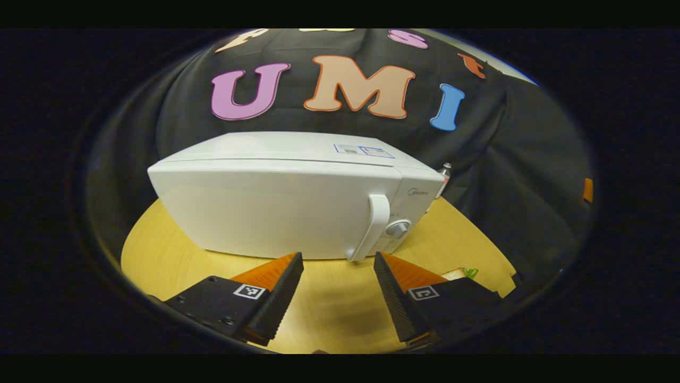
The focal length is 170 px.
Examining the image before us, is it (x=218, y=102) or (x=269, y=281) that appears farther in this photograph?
(x=218, y=102)

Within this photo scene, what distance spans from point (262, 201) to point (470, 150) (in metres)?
0.855

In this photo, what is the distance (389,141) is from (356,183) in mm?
474

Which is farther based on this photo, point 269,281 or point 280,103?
point 280,103

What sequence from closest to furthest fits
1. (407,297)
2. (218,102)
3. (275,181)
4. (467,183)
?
(407,297), (275,181), (218,102), (467,183)

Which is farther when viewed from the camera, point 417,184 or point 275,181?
point 417,184

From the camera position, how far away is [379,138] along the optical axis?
56.3 cm

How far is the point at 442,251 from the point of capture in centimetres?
35.7

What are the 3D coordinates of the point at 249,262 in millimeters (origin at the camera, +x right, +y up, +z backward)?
(-169, -142, -258)

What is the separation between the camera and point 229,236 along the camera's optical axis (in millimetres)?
213

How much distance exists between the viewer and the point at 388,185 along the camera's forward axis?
191 mm

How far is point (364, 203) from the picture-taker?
0.204m

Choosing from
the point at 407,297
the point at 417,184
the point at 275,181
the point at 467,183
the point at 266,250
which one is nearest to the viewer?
the point at 407,297

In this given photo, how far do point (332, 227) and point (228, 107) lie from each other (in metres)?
0.580

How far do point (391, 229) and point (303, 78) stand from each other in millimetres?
528

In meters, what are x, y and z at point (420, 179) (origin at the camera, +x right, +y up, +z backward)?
(0.100, 0.022, -0.195)

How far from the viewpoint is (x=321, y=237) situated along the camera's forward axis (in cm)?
23.7

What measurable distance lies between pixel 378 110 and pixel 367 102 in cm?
4.9

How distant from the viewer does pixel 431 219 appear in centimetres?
48.4

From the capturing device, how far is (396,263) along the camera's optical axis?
11.3 centimetres

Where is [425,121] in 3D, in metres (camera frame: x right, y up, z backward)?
(0.319, 0.311, -0.523)

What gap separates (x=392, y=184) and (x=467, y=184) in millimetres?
828

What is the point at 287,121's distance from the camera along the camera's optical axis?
19.18 inches
